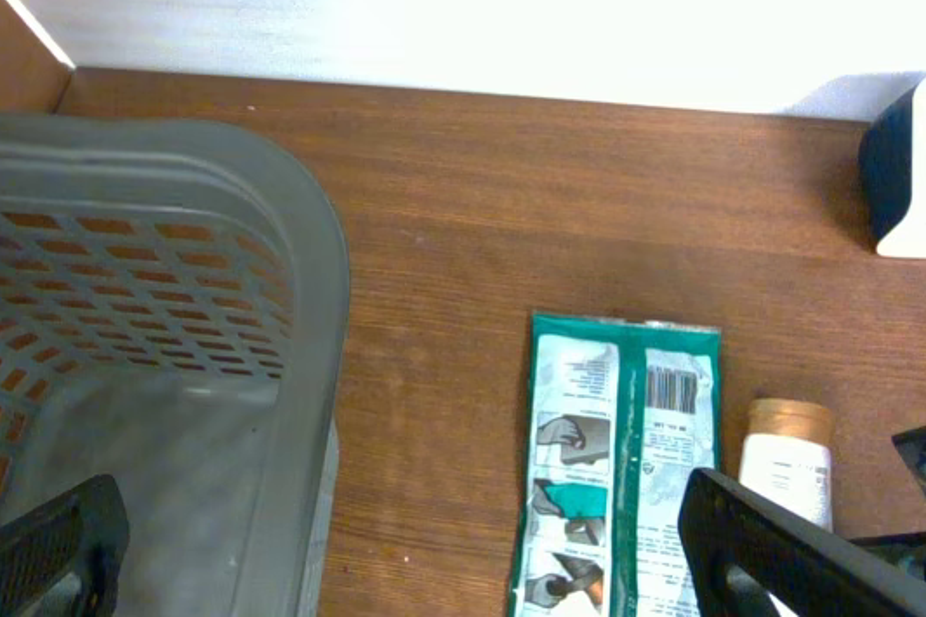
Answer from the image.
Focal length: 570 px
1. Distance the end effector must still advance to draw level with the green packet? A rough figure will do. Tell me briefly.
Approximately 287 mm.
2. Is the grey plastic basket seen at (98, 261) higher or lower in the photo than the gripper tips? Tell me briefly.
The grey plastic basket seen at (98, 261) is higher in the photo.
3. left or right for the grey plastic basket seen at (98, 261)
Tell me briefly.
Left, that's it.
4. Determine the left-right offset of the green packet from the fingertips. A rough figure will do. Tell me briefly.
Something like 162 mm to the right.
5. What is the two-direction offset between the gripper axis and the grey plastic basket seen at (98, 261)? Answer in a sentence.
The gripper should go 146 mm to the left and 26 mm down.
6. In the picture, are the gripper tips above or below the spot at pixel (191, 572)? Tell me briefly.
In the picture, the gripper tips are above the spot at pixel (191, 572).
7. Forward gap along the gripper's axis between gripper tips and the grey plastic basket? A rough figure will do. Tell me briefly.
Around 177 mm forward.
